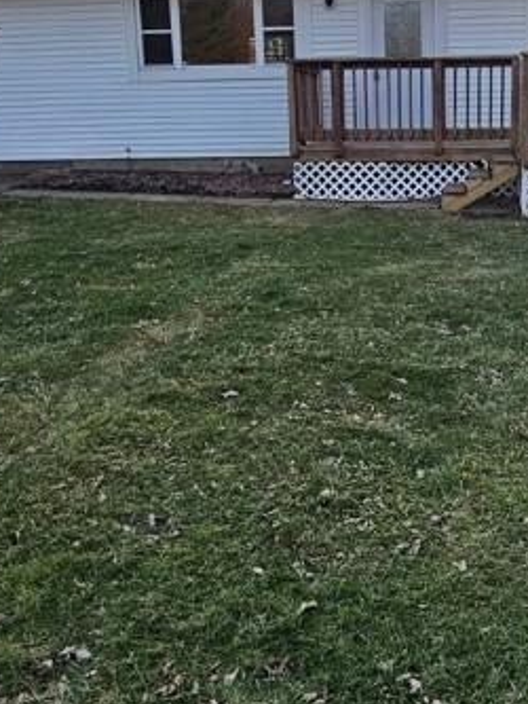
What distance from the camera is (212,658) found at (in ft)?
7.31

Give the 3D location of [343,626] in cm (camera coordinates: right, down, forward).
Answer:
(23, 74, 230)

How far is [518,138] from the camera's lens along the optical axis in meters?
7.90

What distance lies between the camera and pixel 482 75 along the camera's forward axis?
8794 millimetres

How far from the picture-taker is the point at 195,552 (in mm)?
2670

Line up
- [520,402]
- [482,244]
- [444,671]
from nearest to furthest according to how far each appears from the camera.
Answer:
[444,671] < [520,402] < [482,244]

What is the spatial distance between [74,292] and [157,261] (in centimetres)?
95

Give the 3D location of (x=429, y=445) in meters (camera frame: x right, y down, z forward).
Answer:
(0.67, 0.37, 3.24)

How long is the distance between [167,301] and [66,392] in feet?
4.90

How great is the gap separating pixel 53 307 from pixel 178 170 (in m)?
6.93

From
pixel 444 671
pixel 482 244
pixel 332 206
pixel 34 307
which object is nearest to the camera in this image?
pixel 444 671

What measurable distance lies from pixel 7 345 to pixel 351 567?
2777mm

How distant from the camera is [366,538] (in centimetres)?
268

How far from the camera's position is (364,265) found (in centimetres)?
606

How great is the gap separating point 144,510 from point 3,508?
494 millimetres

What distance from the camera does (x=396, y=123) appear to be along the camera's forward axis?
8.97 metres

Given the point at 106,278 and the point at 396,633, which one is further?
the point at 106,278

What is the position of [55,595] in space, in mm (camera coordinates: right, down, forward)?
(-580, 686, 2525)

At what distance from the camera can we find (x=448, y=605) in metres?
2.34

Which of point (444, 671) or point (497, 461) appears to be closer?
point (444, 671)

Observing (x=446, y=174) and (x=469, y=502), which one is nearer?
(x=469, y=502)

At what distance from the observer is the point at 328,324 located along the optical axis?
15.5 ft

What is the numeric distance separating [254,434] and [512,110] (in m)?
6.05
